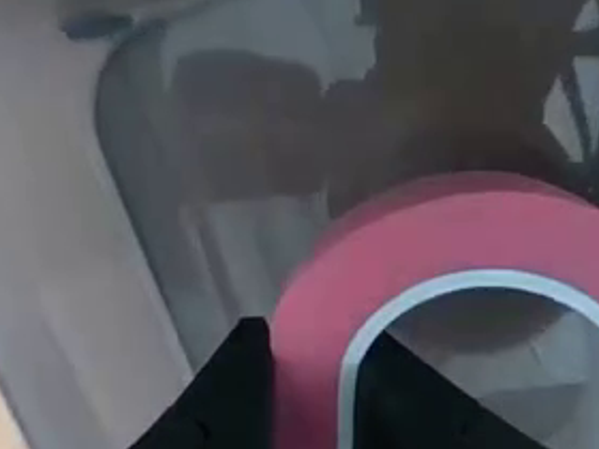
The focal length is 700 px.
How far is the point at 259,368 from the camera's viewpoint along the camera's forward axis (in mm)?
85

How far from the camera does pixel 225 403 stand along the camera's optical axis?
75 millimetres

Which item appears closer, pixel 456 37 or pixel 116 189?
pixel 456 37

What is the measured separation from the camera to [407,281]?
0.090 m

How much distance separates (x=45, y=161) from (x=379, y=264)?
9.1 cm

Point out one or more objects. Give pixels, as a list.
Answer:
- pink tape ring (527, 279)

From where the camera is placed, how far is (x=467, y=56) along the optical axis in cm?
12.8

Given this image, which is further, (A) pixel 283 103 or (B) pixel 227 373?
(A) pixel 283 103

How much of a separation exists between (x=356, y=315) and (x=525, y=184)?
0.094ft

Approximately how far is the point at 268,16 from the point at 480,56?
0.039 meters

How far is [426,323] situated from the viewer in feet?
0.468

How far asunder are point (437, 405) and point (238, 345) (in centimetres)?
2.9

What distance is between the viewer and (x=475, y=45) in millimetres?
127

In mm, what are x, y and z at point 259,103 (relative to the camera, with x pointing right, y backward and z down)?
(-8, -136, -23)

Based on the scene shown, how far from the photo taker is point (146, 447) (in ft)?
0.212

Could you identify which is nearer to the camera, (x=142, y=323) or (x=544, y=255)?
(x=544, y=255)

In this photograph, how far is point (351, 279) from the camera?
0.298 ft

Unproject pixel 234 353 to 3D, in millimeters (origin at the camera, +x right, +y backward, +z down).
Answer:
(-9, -90, 17)
